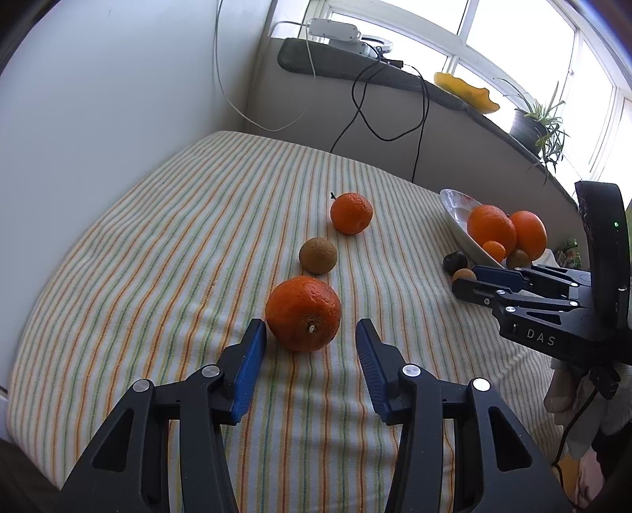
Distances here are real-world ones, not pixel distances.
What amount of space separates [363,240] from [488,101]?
520 millimetres

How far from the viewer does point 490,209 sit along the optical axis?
0.224 m

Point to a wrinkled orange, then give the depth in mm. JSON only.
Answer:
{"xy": [303, 313], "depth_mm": 106}

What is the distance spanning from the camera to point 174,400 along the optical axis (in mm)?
61

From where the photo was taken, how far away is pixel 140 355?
0.093 metres

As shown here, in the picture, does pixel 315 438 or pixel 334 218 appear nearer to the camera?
pixel 315 438

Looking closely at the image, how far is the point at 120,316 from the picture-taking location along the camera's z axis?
10.3cm

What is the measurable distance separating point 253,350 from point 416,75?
0.569 m

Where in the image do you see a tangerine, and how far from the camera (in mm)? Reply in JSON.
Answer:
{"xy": [350, 213], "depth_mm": 195}

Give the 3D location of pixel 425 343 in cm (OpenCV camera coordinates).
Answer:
(7.6, 5.5, 14.3)

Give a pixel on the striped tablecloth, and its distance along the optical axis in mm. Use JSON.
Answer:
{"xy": [166, 245], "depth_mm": 148}

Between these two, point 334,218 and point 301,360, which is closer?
point 301,360

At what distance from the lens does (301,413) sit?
9.8 cm

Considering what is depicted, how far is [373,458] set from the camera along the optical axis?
85 millimetres

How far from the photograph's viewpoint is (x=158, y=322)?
10.8 cm

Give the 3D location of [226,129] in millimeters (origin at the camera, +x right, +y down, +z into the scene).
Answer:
(-155, -242, 376)

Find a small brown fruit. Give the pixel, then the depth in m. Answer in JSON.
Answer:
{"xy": [318, 255], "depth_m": 0.156}

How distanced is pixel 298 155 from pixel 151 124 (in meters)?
0.194

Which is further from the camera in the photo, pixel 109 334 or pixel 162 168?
pixel 162 168

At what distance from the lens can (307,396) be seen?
10.4cm

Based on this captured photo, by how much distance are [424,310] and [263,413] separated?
0.130m
